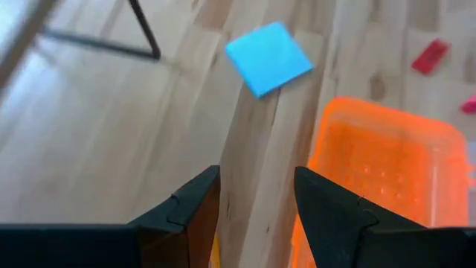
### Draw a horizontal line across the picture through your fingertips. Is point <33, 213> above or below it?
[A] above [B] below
[B]

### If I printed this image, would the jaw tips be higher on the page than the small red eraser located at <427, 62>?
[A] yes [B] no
[B]

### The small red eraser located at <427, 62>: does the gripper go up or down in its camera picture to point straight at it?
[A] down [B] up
[B]

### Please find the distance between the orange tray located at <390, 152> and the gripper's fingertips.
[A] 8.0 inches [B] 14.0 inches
[A]

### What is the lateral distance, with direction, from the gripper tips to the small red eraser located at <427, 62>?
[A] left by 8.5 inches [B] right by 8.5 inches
[B]

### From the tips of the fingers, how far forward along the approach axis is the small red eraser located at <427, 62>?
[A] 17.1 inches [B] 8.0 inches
[B]

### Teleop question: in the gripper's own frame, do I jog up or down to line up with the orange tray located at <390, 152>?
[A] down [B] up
[A]

